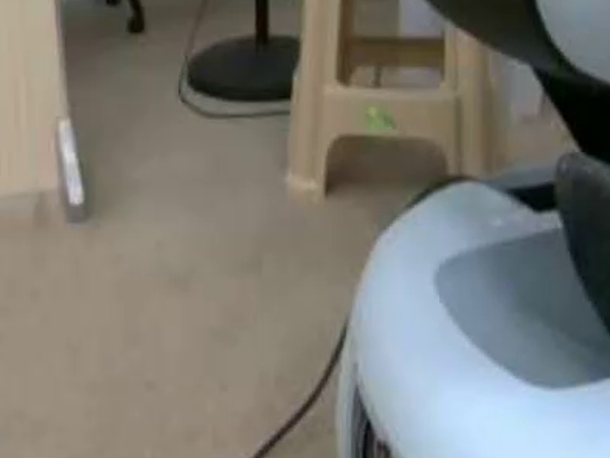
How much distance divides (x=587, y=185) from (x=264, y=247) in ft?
3.63

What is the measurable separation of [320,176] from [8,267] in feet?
1.83

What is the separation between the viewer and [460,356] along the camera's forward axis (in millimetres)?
568

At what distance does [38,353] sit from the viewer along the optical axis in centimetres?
97.5

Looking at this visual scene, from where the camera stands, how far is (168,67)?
2.03 meters

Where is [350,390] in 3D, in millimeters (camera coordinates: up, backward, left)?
(-106, -684, -37)

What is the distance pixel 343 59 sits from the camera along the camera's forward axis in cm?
140.9

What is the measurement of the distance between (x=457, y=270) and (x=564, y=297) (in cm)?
8.0

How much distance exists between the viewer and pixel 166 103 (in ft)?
5.88

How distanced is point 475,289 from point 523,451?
14.7cm

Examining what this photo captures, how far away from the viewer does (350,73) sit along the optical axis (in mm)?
1432

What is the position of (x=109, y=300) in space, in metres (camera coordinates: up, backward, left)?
(-0.079, -1.088, 0.287)

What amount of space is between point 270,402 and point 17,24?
0.73 meters

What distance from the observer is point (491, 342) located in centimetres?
57.5

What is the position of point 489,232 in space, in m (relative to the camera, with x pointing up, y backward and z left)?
(-0.001, -0.692, -0.156)

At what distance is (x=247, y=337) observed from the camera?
1.03 meters

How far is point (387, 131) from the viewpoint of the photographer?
4.356 ft
